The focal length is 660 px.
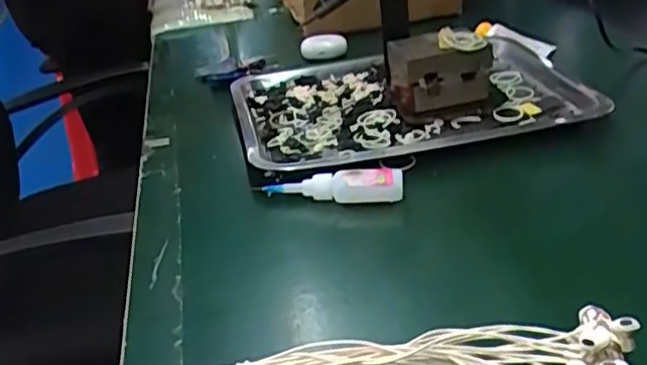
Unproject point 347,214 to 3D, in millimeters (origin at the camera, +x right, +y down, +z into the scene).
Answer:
(21, 28, 576)

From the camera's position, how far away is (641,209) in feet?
1.658

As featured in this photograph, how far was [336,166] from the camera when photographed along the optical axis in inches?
22.58

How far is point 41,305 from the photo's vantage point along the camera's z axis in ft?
2.674

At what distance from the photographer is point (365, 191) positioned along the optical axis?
548 millimetres

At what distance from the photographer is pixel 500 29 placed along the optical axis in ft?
2.736

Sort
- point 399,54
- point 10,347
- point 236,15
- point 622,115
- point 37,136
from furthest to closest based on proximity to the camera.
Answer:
point 37,136 > point 236,15 > point 10,347 > point 399,54 > point 622,115

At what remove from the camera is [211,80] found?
2.753 ft

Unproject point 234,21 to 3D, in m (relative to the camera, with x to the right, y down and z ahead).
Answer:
(-0.151, -0.272, 1.119)

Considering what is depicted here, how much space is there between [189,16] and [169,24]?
52 mm

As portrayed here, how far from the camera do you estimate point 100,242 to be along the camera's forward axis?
72.3 centimetres

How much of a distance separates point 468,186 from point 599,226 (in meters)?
0.124

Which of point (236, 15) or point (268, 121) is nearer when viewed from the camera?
point (268, 121)

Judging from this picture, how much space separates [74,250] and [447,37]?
45.9cm

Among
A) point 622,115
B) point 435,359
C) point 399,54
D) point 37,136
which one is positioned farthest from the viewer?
point 37,136

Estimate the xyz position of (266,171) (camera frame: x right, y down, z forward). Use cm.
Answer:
(-5.2, -1.0, 60.7)

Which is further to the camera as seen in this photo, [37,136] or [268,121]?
[37,136]

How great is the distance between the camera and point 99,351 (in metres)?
0.906

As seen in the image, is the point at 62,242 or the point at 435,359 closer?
the point at 435,359

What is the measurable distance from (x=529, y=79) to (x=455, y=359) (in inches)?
17.61

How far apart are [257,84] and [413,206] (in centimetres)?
29.0

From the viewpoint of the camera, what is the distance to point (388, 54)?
68.2 cm

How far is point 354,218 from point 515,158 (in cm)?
16.4
